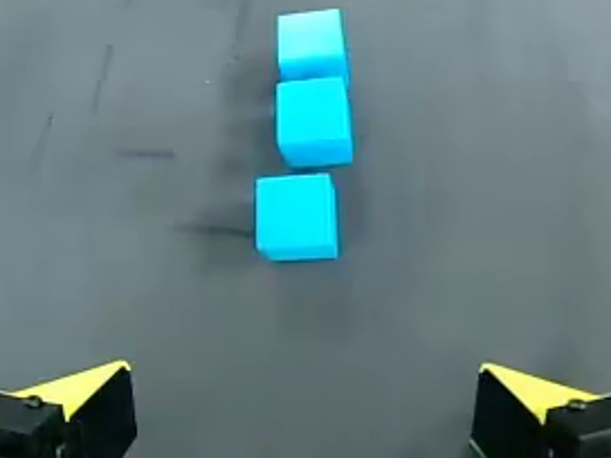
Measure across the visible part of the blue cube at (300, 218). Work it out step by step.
Physical size ≈ 3.1 cm
Endpoints: (257, 218), (335, 218)
Size in pixels = 335 - 257 = 78 px
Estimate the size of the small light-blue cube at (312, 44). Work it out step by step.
Physical size ≈ 3.1 cm
Endpoints: (277, 44), (344, 44)
Size in pixels = 344 - 277 = 67 px
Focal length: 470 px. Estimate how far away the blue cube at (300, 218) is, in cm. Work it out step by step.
Distance = focal length · physical size / size in pixels = 470 · 3.1 / 78 = 18.7 cm
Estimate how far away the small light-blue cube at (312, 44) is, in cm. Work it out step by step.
Distance = focal length · physical size / size in pixels = 470 · 3.1 / 67 = 21.7 cm
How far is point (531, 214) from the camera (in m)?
0.201
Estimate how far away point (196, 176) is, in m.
0.233
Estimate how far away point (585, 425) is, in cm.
6.3
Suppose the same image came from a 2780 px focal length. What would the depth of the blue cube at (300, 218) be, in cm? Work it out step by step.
Distance = focal length · physical size / size in pixels = 2780 · 3.1 / 78 = 110.5 cm
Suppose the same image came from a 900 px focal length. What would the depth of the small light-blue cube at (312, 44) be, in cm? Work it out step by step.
Distance = focal length · physical size / size in pixels = 900 · 3.1 / 67 = 41.6 cm
